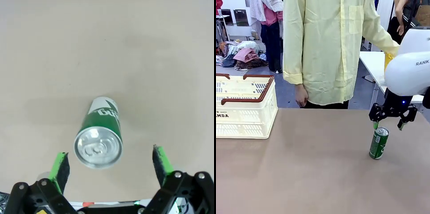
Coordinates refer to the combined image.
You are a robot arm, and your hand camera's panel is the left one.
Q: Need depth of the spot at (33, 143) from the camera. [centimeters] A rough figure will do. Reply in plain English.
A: Along the camera's viewing axis, the spot at (33, 143) is 32 centimeters out.
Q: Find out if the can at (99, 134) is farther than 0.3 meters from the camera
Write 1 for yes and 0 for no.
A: 0
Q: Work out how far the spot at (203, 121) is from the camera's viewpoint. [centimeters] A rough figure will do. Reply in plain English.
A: Relative to the camera, the spot at (203, 121) sits at a depth of 29 centimeters.
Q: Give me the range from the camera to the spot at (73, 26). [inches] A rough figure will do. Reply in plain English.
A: The camera sees the spot at (73, 26) at a depth of 10 inches.
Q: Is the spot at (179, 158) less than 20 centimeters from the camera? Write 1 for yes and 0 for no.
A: 0
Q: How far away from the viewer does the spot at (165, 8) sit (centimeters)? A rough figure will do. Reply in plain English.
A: The estimated depth of the spot at (165, 8) from the camera is 23 centimeters.
